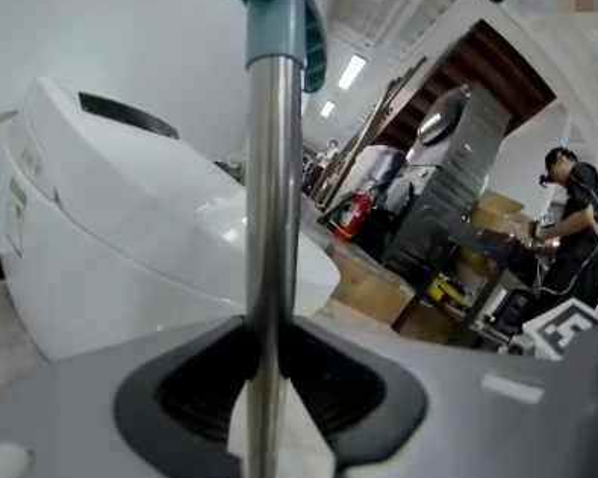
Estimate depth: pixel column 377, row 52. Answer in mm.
About 2318 mm.
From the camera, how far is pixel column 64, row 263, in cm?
About 17.9 cm.
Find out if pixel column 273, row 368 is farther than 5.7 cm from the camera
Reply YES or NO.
YES.
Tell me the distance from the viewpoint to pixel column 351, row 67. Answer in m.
About 2.790 m.
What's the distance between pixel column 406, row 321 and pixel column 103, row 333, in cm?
About 165.5 cm.
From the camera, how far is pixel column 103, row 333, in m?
About 0.220 m.
